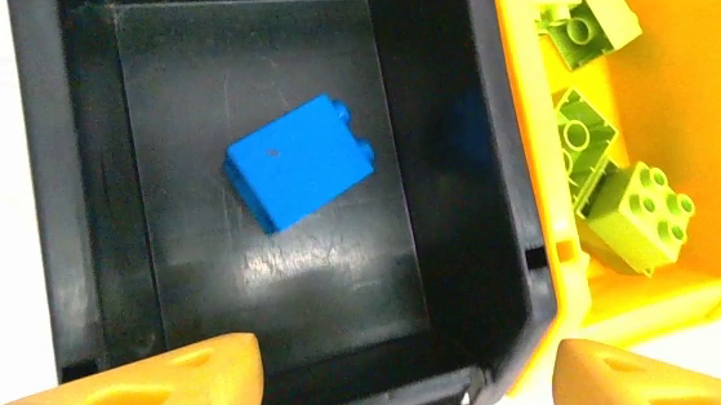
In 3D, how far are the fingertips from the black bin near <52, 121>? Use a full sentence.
The Euclidean distance from the gripper fingertips to the black bin near <52, 121> is 3.5 in.

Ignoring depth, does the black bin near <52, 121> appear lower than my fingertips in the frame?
No.

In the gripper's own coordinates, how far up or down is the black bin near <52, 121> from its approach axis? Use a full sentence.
The up/down move of the end effector in its own frame that lines it up with the black bin near <52, 121> is 1.4 in up.

